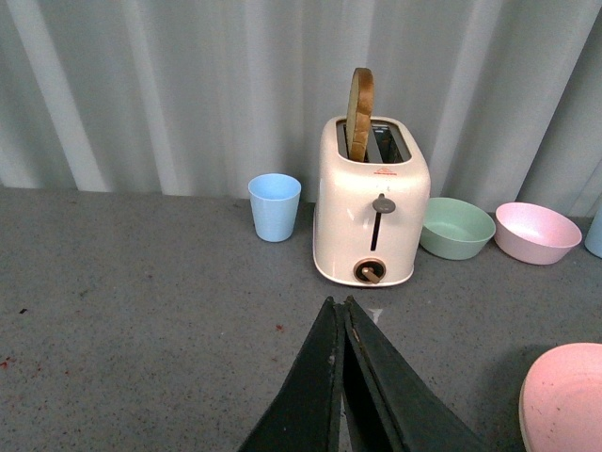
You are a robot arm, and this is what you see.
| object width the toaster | 13 cm |
